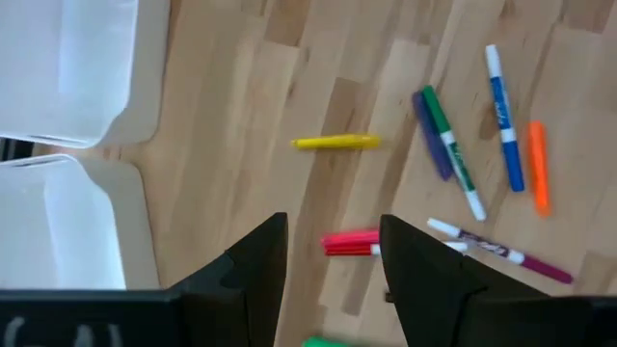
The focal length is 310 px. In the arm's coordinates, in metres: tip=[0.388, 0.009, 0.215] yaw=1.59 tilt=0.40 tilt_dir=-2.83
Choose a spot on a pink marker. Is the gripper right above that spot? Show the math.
Pink marker: pixel (353, 236)
Where the gripper would land: (346, 203)
Error right in the image ≈ 0.007 m
Error up in the image ≈ -0.033 m
Image right, in the arm's axes = (cos(yaw), sin(yaw)) = (cos(1.59), sin(1.59)) = (-0.019, 1.000)
Image up, in the arm's axes = (-sin(yaw), cos(yaw)) = (-1.000, -0.019)
Move = error right × image right + error up × image up = 0.007 × (-0.019, 1.000) + (-0.033) × (-1.000, -0.019) = (0.033, 0.008) m
New position = tip + move = (0.388, 0.009) + (0.033, 0.008) = (0.421, 0.017) m
Distance to move = √(0.033² + 0.008²) = 0.034 m
Lined up (within 0.02 m)? 0.034 ≥ 0.02, so no
